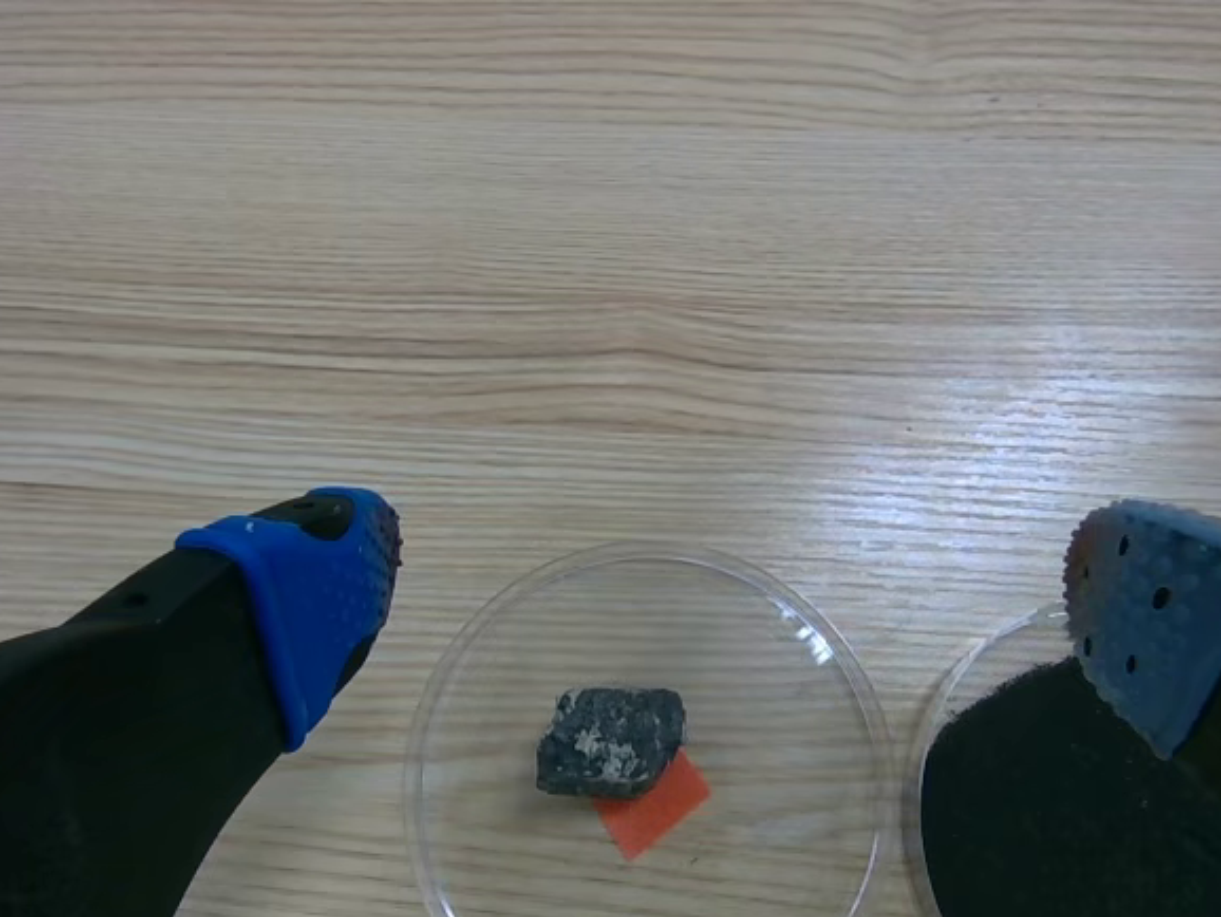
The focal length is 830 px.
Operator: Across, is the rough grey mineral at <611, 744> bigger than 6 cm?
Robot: No
